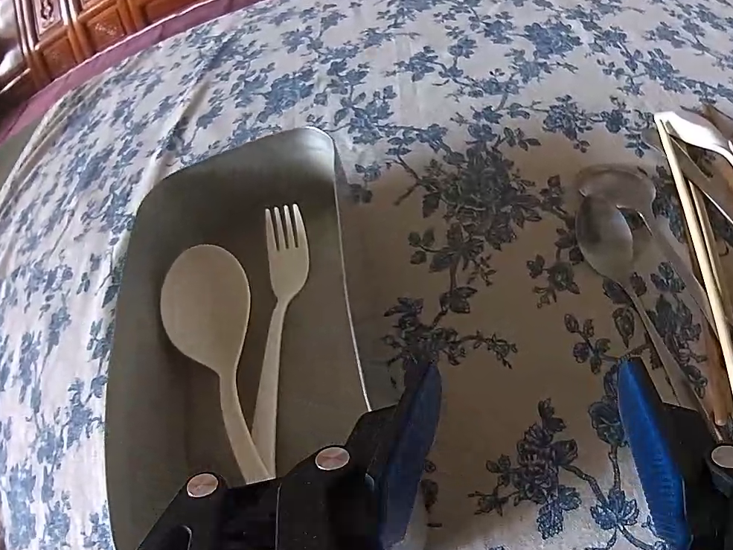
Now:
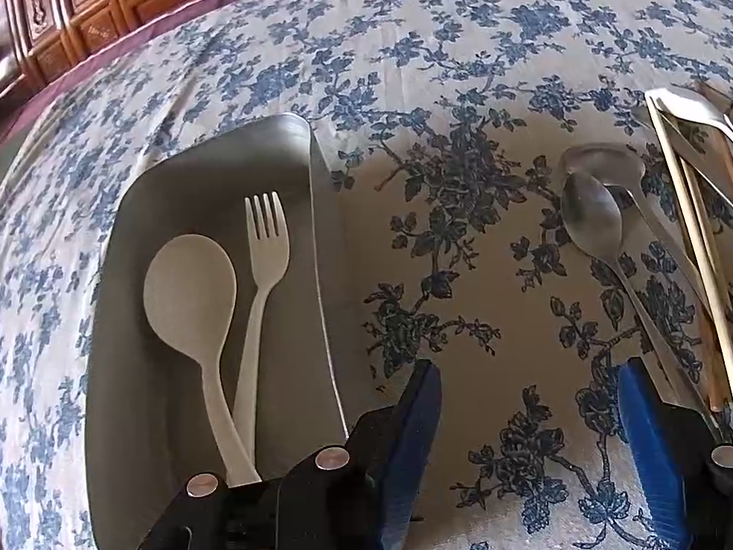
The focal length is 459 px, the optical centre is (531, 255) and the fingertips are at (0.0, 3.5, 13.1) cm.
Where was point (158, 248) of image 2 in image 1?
[176, 257]
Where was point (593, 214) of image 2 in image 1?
[606, 236]
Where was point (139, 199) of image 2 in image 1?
[158, 207]
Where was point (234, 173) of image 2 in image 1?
[255, 184]
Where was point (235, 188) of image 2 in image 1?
[255, 199]
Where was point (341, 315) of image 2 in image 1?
[362, 328]
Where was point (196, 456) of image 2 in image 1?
[212, 463]
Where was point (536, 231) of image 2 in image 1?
[550, 249]
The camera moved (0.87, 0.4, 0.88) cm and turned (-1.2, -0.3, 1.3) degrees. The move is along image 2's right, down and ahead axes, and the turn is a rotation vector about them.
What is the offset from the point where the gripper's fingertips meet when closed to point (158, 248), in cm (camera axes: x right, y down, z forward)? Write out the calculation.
In image 1: (176, 257)
Lens distortion: too large to triangulate
Depth ≈ 18.8 cm
Right of the camera ≈ -20.2 cm
Down from the camera ≈ -0.4 cm
From the fingertips = (right, down, depth) - fingertips = (-20.2, -0.4, 18.8) - (0.0, 3.5, 13.1) = (-20.2, -3.9, 5.7) cm
Between the fingers? no
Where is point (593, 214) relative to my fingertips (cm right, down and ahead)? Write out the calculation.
In image 1: (606, 236)
Lens distortion: small
Without the rotation = (606, 236) rotated by (1.2, 0.3, -1.3) degrees = (608, 225)
Parallax in x = 608 - 593 = 15 px
Pixels from centre = 608 - 531 = 77 px
Depth = (focal length × move right - pixels from centre × move ahead) / parallax = (459 × 0.87 - 77 × 0.88) / 15 = (399.33 - 67.76) / 15 = 331.57 / 15 = 22.1 cm
Right of the camera = (x - centre x) × depth / focal length = (593 - 531) × 22.1 / 459 = 3.0 cm
Down from the camera = (y - centre y) × depth / focal length = (214 - 255) × 22.1 / 459 = -2.0 cm
From the fingertips = (right, down, depth) - fingertips = (3.0, -2.0, 22.1) - (0.0, 3.5, 13.1) = (3.0, -5.5, 9.0) cm
Between the fingers? no
